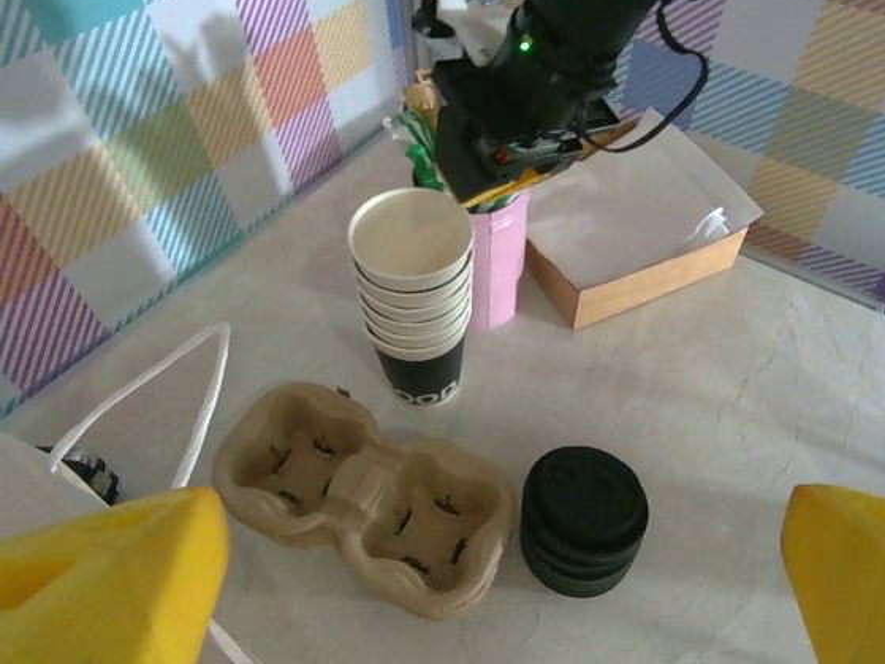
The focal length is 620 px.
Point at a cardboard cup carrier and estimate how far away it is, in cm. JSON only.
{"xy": [363, 498], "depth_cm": 42.9}
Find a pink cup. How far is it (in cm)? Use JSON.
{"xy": [502, 276], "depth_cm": 57.6}
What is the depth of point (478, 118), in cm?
32.9
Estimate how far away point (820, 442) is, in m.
0.55
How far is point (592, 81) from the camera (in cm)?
31.4
